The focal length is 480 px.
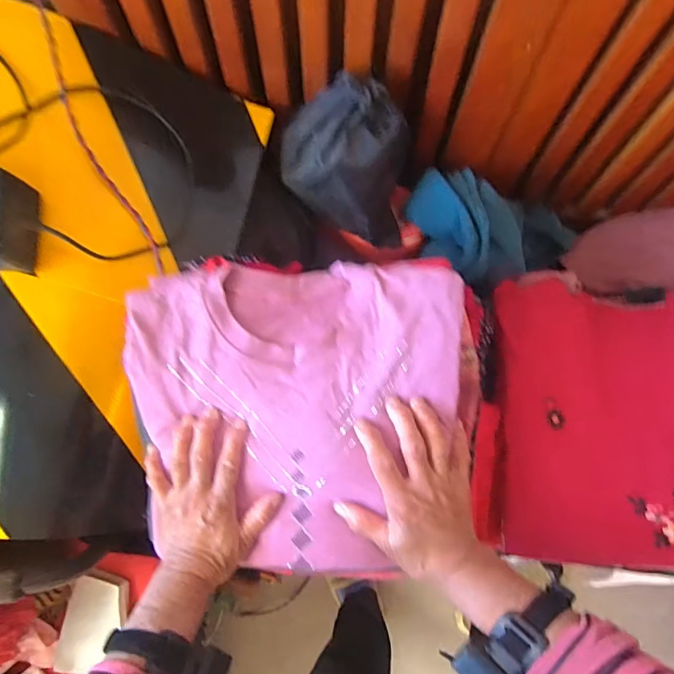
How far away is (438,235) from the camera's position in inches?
25.52

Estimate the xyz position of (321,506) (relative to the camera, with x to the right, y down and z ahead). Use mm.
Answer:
(-16, 166, 435)

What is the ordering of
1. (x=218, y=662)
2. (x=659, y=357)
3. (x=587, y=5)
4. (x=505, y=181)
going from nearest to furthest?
(x=218, y=662)
(x=587, y=5)
(x=659, y=357)
(x=505, y=181)

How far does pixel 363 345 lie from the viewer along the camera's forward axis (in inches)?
18.03

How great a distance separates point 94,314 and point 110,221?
0.10 metres

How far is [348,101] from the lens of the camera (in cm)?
54.3

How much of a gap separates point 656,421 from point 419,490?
0.955 feet

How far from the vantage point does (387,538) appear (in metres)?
0.41

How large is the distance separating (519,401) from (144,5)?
1.821 ft

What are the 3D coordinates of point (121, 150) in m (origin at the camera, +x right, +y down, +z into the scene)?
(-0.230, -0.188, 0.525)

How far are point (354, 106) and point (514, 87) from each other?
17.0 cm

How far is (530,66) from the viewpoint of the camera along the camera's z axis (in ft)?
1.78

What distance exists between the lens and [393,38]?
53.5cm

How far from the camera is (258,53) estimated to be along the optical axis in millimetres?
562

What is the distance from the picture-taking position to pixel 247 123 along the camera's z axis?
1.941 ft

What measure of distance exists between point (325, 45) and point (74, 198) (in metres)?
0.30

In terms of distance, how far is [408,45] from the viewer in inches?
21.30

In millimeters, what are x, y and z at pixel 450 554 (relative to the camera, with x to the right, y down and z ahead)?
(98, 192, 396)

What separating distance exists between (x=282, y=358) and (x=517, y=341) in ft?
0.84

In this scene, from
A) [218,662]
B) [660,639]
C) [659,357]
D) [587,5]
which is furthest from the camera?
[660,639]

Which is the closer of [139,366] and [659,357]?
[139,366]

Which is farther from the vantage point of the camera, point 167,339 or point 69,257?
point 69,257

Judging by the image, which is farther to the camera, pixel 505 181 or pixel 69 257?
pixel 505 181
